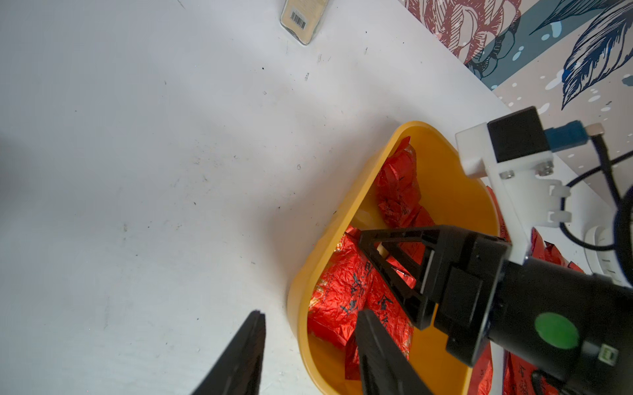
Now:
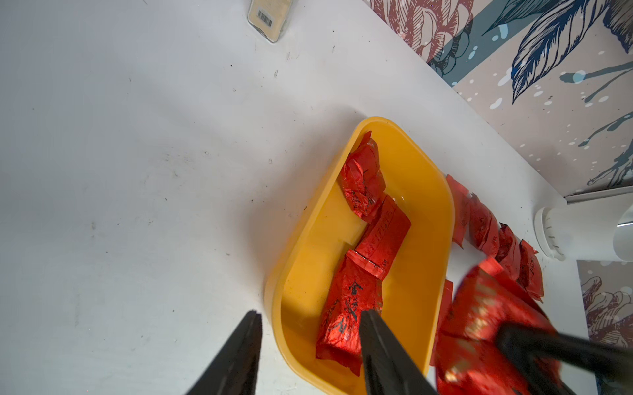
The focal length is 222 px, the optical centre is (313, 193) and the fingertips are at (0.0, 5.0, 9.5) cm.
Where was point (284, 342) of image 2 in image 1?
[311, 359]
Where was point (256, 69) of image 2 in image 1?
[286, 72]
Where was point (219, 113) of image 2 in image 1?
[248, 117]
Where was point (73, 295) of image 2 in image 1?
[103, 297]
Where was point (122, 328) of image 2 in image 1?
[147, 333]
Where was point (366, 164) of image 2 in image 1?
[402, 171]
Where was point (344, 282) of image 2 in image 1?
[372, 296]
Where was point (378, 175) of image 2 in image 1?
[414, 184]
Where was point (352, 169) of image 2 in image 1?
[388, 174]
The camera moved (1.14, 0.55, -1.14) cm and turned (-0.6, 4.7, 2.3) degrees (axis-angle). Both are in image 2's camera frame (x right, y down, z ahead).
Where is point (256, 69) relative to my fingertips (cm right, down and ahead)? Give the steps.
Match in image 1: (286, 72)
Lens distortion: small
Without the rotation = (286, 72) rotated by (0.6, -4.7, -2.3) degrees = (262, 69)
Parallax in x = 262 - 256 = 6 px, too small to triangulate
Depth ≈ 26.3 cm
Right of the camera ≈ -6.7 cm
Down from the camera ≈ -13.7 cm
From the fingertips = (right, down, depth) - fingertips = (-6.7, -13.7, 26.3) - (0.0, 5.0, 9.5) = (-6.7, -18.7, 16.8) cm
Between the fingers? no
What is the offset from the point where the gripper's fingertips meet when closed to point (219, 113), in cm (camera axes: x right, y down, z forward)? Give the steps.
Match in image 1: (248, 117)
Lens distortion: small
Without the rotation = (248, 117) rotated by (0.6, -4.7, -2.3) degrees = (224, 115)
Parallax in x = 224 - 219 = 5 px, too small to triangulate
Depth ≈ 23.0 cm
Right of the camera ≈ -9.8 cm
Down from the camera ≈ -7.8 cm
From the fingertips = (right, down, depth) - fingertips = (-9.8, -7.8, 23.0) - (0.0, 5.0, 9.5) = (-9.8, -12.8, 13.5) cm
Between the fingers? no
